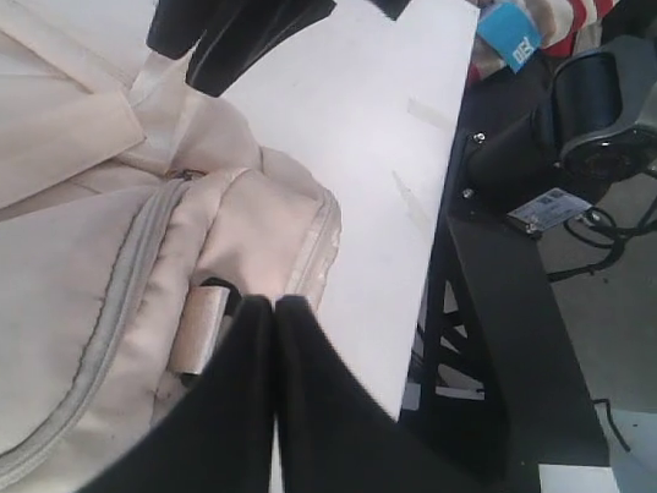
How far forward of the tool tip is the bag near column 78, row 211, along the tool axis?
135 mm
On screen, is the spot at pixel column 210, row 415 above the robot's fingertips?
No
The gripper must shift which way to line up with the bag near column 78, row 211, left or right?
Left
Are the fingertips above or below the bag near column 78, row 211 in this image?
Below
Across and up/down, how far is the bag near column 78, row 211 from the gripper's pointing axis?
Left 80 mm, down 31 mm
